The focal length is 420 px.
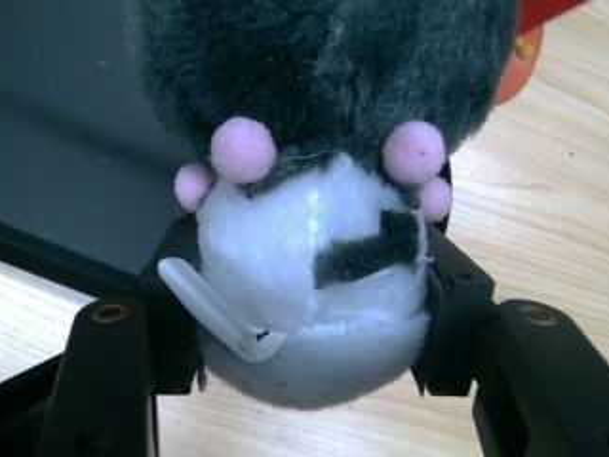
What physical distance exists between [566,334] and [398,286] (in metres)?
0.03

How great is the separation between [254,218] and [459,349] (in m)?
0.05

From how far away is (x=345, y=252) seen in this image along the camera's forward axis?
0.07m

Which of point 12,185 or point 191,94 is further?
point 12,185

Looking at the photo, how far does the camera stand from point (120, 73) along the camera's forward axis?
0.20m

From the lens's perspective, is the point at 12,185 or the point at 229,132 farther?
the point at 12,185

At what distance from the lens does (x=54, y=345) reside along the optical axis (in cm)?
19.3

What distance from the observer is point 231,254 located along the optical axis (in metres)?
0.07

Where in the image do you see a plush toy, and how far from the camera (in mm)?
(316, 191), 66 mm

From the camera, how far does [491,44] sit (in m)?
0.07

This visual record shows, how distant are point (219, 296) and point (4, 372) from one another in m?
0.18

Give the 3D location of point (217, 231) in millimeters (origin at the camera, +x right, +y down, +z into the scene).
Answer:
(-15, 1, 72)

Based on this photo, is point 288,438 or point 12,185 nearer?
point 12,185

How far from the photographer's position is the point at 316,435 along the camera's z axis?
0.710 feet

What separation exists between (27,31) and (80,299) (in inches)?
5.34

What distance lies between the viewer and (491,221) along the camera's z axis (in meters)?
0.24

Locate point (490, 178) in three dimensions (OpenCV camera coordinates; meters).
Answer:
(0.101, -0.028, 0.238)

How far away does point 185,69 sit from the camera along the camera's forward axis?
0.201 ft
